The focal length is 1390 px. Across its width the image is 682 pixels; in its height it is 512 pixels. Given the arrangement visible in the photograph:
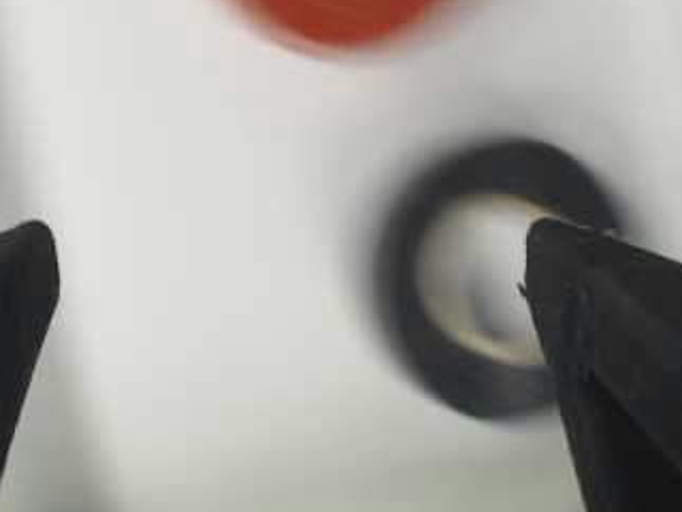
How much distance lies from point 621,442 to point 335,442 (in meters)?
0.21

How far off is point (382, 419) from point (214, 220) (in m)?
0.06

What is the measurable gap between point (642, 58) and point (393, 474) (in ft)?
0.40

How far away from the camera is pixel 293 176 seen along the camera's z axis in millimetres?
337

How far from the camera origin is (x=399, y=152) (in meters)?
0.34

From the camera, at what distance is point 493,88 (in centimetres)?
34.6

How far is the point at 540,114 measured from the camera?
34.9cm

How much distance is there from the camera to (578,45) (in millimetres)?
351

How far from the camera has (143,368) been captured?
0.33 m

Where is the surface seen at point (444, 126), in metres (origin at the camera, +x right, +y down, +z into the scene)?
(0.026, -0.032, 0.344)

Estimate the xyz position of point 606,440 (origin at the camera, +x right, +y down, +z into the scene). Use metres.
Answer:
(0.025, 0.017, 0.131)

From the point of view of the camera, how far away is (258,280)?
33.5 centimetres

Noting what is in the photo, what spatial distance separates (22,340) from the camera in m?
0.14

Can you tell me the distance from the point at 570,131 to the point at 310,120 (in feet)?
0.22

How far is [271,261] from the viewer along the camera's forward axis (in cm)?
33.6

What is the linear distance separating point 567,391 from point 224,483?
204 millimetres

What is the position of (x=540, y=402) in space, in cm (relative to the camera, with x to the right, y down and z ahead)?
(4.7, 3.4, 32.7)

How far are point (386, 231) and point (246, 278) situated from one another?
1.48 inches
